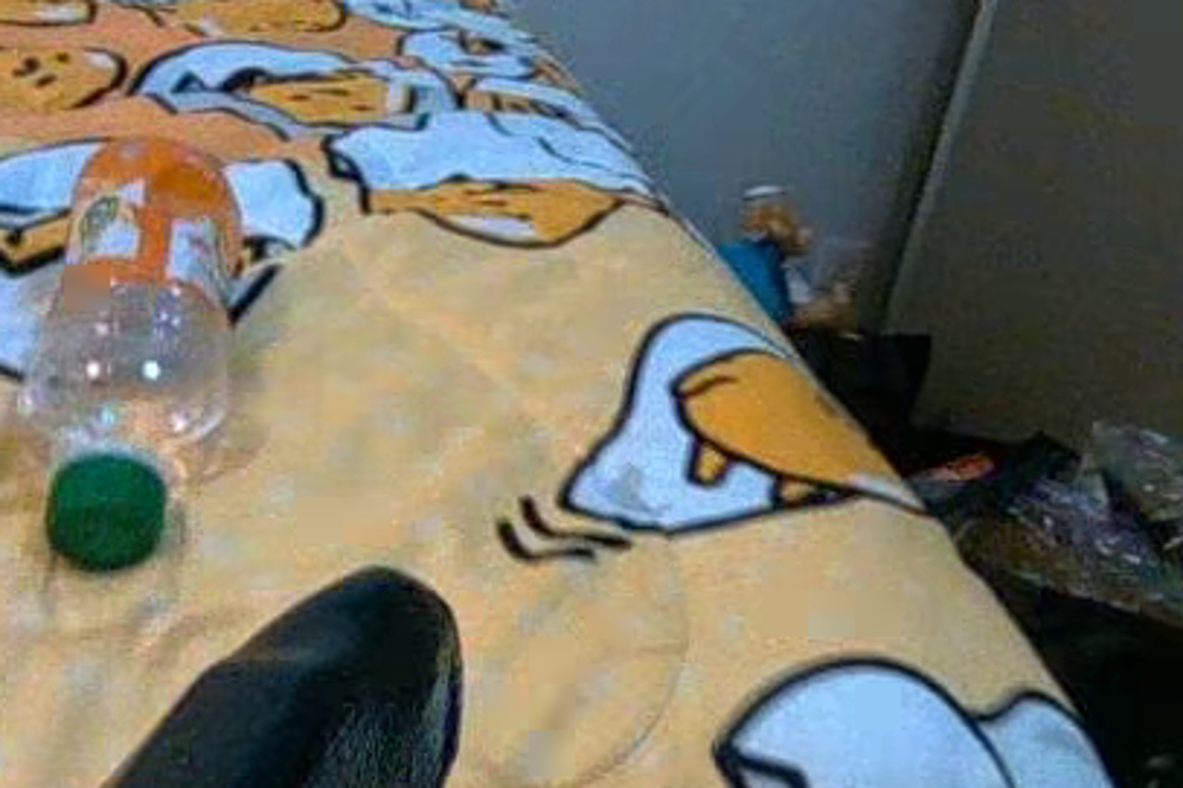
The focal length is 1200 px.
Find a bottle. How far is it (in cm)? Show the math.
Position in the image: (126, 391)
Opposite edges: (40, 330), (227, 382)
Span in the image = √((227 - 40)² + (382 - 330)²) = 194 px
Real span ≈ 5.6 cm
Depth = focal length · real span / span in the image = 1200 · 5.6 / 194 = 34.6 cm
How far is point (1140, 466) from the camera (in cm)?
109.5
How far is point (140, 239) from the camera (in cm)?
38.0
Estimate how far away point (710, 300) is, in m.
0.555
